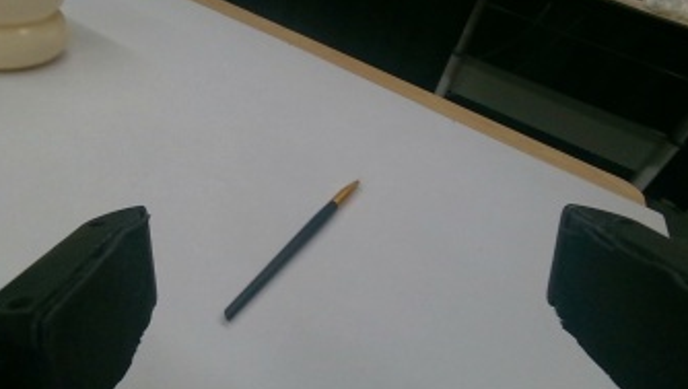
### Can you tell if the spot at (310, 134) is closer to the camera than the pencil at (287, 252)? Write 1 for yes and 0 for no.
0

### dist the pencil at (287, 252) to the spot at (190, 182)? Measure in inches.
Approximately 3 in

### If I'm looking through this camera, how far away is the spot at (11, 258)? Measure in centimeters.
Approximately 19 cm

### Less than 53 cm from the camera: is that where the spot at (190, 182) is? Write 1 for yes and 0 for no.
1

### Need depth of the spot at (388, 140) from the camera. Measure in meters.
Approximately 0.38 m

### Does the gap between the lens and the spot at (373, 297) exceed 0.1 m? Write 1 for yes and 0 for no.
1

